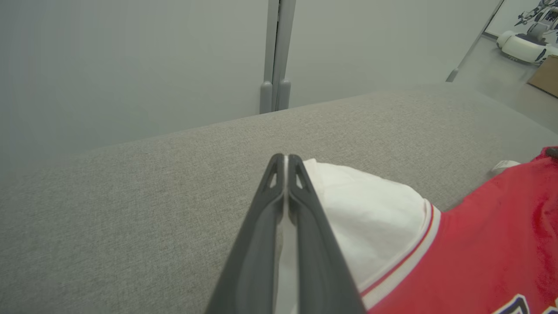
Give me the range from the camera to the grey post at pixel (274, 52). Answer in m. Format: JSON
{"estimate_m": 0.625}
The spot at (260, 159) vs the spot at (151, 121): is the first one nearer the camera? Format: JSON
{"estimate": true}
Verify: the spot at (495, 115) has smaller depth from the camera than the spot at (462, 287). Format: JSON
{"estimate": false}
Compare the depth of the spot at (477, 278) and the spot at (418, 64); which is closer to the camera? Format: JSON
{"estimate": "spot at (477, 278)"}
For this image, determine the depth of the spot at (113, 257). Answer in m. Format: JSON
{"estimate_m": 0.161}
If you stretched a string from the grey post at pixel (274, 52) straight to the spot at (113, 257), how long would it be? Answer in m. Format: JSON
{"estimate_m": 0.608}
Please determine how far apart the spot at (462, 287) and the spot at (418, 64) are. Answer in m. Format: JSON
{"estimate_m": 1.035}
